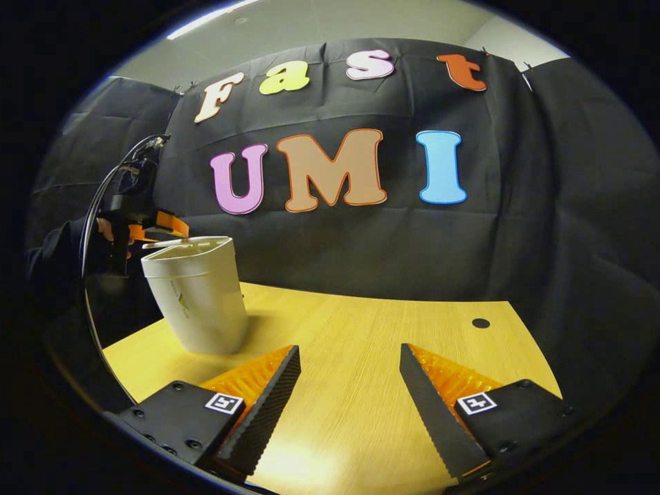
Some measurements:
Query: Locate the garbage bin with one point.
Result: (199,295)
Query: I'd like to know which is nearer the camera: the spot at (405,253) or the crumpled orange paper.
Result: no crumpled orange paper in this image
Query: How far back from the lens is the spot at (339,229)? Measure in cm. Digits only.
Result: 74.4
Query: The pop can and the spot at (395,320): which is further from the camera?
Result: no pop can visible
